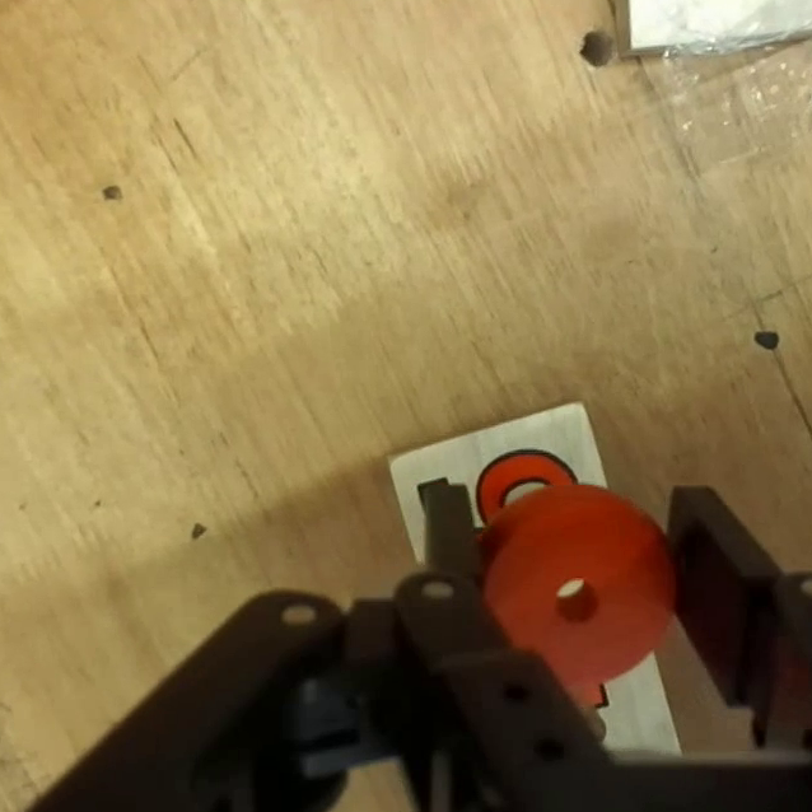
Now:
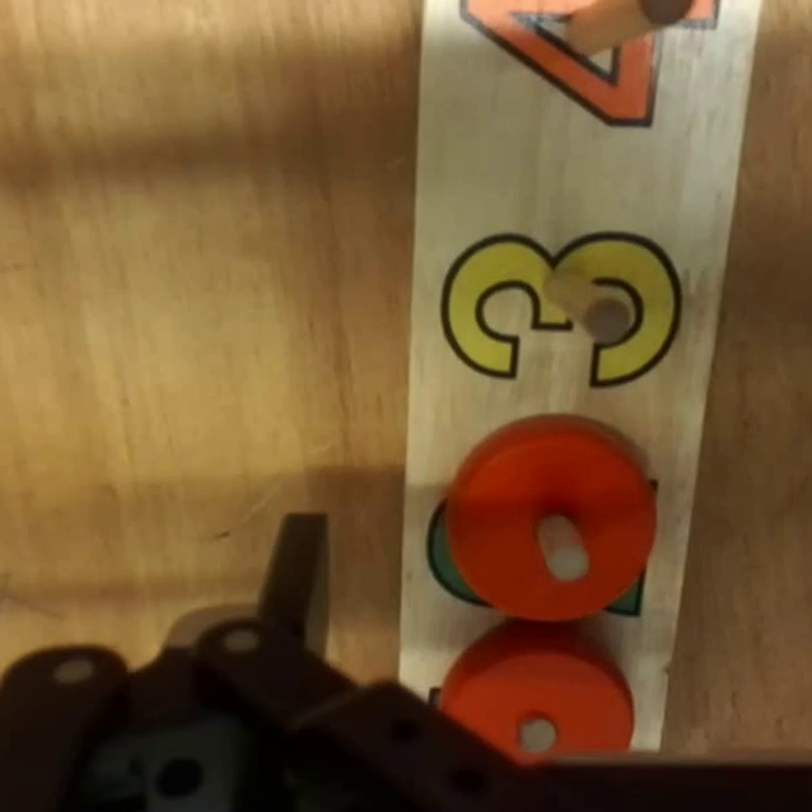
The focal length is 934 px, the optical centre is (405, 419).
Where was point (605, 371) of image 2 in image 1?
out of view
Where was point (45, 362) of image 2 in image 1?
out of view
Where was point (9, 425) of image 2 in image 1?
out of view
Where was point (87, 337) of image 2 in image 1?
out of view
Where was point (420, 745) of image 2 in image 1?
on the gripper
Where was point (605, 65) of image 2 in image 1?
hidden
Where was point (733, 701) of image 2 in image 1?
out of view
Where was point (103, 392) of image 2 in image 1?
out of view
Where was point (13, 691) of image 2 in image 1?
on the gripper
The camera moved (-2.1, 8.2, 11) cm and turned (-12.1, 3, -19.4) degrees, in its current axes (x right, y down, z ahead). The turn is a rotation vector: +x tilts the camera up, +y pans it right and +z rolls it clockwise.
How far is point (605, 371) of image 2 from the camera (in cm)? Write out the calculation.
Match in image 1: out of view, so can't triangulate
Depth ~ 17.6 cm
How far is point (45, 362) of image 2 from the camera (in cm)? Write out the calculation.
Match in image 1: out of view, so can't triangulate
Depth ~ 17.5 cm
